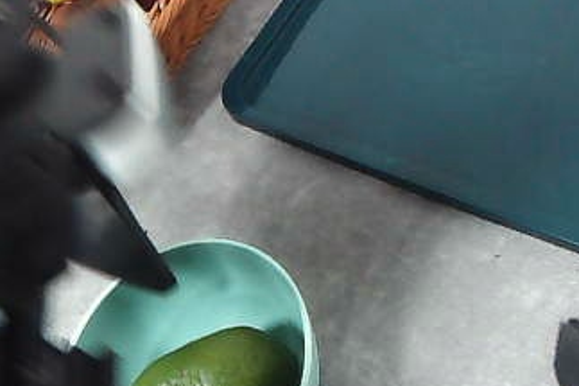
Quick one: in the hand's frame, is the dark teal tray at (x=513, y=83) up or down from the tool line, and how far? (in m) It's 0.047 metres down in the gripper's frame.
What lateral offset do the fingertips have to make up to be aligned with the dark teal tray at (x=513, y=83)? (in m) Estimate: 0.132 metres right.
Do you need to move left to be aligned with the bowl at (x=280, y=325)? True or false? false
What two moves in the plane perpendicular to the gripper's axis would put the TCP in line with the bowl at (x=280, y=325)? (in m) Go 0.010 metres right and 0.142 metres down.
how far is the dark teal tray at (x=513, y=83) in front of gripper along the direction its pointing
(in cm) I'd say 30.0 centimetres.
